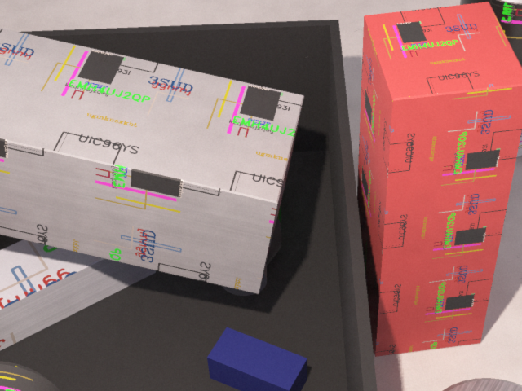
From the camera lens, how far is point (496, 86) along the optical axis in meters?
0.481

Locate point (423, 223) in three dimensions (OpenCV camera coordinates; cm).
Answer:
(8.9, 1.5, 54.5)

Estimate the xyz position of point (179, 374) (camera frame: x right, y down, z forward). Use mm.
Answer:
(-51, 112, 623)

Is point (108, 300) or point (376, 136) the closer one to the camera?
point (376, 136)

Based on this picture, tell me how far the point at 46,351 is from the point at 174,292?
9.3 centimetres

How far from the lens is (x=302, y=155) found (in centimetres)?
75.9

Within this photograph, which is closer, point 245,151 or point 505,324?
point 245,151

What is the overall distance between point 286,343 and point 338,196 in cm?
10.0

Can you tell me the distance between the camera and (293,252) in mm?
690

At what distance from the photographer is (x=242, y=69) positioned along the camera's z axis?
0.705 metres

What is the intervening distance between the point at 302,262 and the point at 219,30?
17.0 cm

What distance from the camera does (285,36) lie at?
2.247 ft

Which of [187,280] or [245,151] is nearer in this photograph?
[245,151]

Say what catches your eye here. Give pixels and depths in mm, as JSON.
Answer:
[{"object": "block", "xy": [255, 364], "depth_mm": 599}]

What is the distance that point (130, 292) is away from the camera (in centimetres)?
67.1

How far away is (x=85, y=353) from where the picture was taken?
0.637 metres

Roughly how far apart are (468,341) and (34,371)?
0.884ft

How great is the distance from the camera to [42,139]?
55.6 cm
